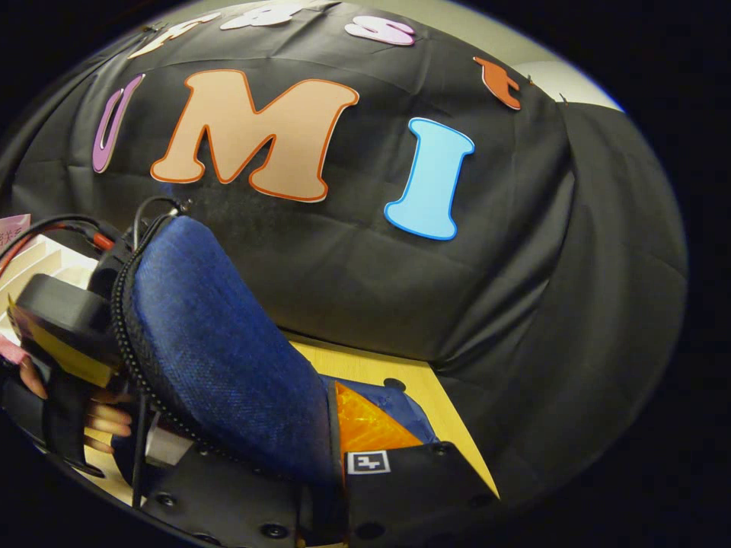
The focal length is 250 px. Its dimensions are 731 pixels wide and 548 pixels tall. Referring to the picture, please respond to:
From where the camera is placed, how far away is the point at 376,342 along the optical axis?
604mm

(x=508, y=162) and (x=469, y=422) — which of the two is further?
(x=469, y=422)

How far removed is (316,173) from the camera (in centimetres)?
41.2

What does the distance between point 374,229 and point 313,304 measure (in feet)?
0.746

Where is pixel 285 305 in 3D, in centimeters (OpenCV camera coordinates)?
(-17.6, 8.0, 51.8)

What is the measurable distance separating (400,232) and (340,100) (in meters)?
0.340

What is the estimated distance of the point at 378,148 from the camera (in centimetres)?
42.8

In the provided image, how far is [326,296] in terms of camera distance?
0.519 m

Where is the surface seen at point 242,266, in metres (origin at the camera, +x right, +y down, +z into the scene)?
(-0.252, -0.019, 0.457)

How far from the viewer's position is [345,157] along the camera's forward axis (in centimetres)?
41.7

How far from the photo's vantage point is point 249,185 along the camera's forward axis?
0.391 metres

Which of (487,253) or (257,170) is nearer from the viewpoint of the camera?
(257,170)

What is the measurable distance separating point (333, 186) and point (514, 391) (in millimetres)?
919

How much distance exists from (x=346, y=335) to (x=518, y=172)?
69.0cm

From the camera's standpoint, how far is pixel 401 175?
0.455 metres

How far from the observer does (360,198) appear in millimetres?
451

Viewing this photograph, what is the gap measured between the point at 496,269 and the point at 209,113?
2.528 feet

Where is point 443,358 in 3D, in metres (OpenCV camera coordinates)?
(0.240, 0.280, 0.660)

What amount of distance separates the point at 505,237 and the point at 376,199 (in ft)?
1.184

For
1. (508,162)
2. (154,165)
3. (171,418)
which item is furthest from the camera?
(508,162)

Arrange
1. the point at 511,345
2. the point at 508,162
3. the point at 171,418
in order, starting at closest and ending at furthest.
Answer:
1. the point at 171,418
2. the point at 508,162
3. the point at 511,345

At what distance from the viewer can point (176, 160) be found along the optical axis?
0.323 meters

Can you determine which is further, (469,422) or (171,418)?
(469,422)
